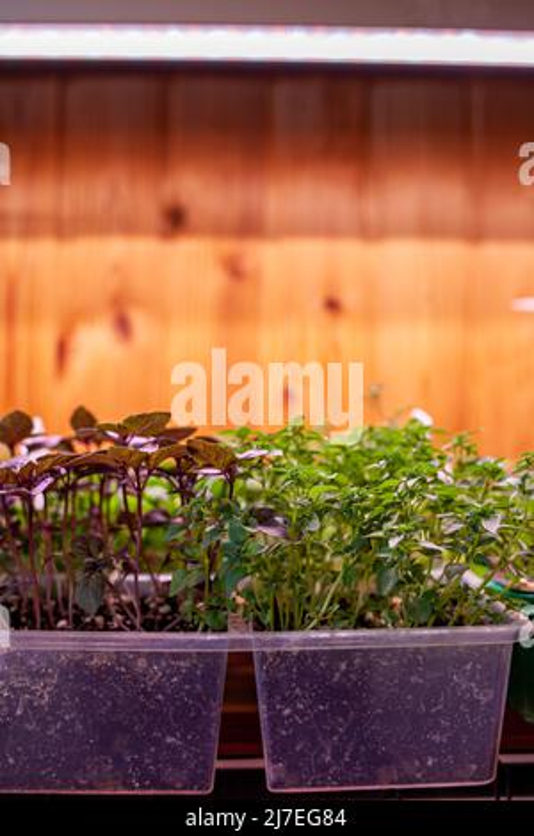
### How far does the clear plastic container at column 381, row 707 lie from the point of view of this shot in cm? Return JSON.
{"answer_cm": 54.6}

